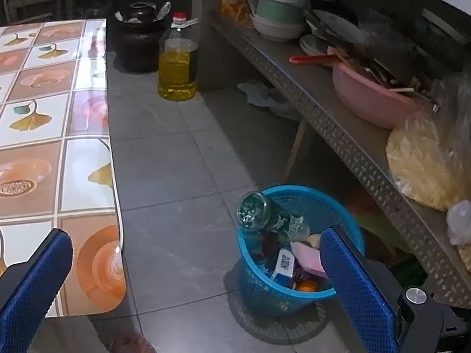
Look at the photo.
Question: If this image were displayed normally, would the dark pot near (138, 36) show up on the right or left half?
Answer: left

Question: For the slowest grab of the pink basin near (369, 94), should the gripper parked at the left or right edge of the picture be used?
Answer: left

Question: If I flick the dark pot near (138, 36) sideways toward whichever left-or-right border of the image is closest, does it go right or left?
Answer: left

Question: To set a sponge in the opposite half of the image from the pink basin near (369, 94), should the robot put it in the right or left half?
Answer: left

